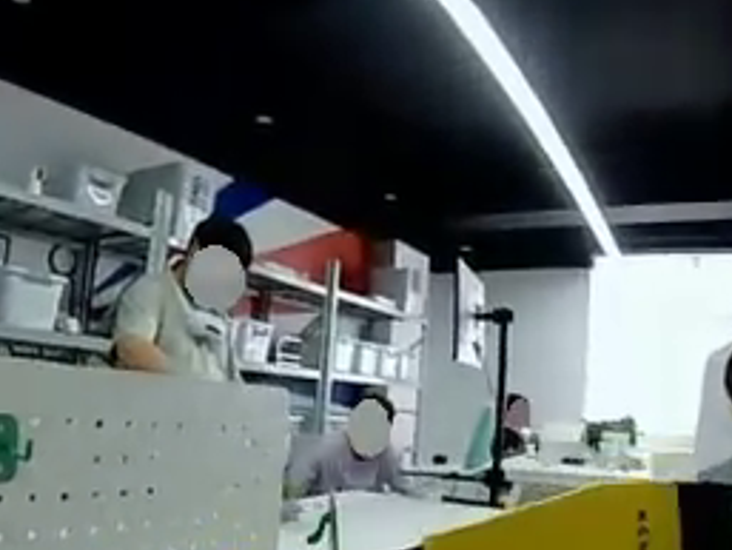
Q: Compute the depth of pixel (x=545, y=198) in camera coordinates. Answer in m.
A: It's about 5.184 m away.
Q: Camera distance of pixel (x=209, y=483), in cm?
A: That's 46.6 cm.
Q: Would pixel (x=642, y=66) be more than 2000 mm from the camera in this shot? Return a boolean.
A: True
